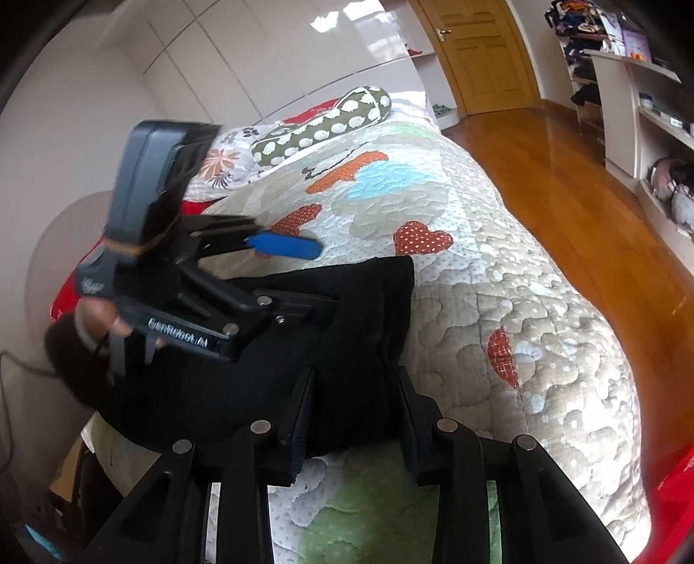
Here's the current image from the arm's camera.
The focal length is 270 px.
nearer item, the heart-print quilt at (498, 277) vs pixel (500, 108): The heart-print quilt at (498, 277)
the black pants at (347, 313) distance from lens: 13.3 centimeters
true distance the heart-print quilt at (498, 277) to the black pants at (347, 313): 10.1 centimeters
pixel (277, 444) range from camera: 7.1 centimeters
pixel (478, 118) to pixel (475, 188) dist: 257.5 centimeters
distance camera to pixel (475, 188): 26.5 centimeters
